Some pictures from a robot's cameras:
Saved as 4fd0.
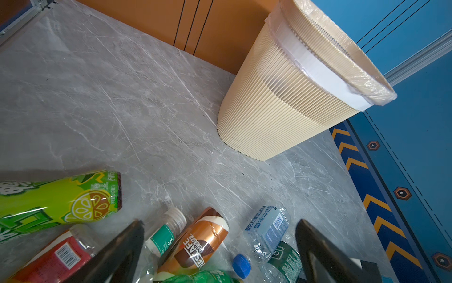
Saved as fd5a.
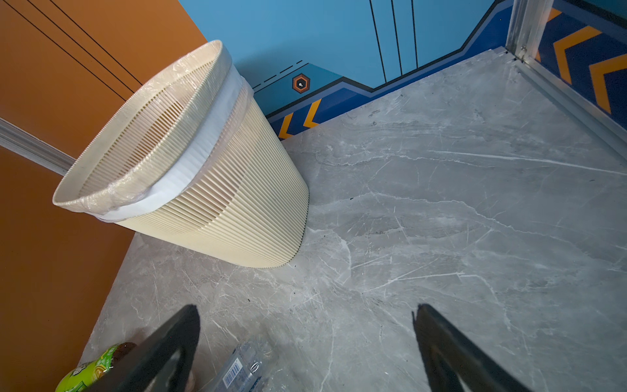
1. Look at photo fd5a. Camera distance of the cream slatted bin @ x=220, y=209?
11 in
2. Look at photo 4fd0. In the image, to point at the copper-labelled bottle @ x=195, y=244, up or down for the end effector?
down
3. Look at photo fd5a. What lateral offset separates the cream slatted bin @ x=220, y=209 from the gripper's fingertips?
left by 4 in
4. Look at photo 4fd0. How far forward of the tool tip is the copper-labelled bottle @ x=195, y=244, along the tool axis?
4 in
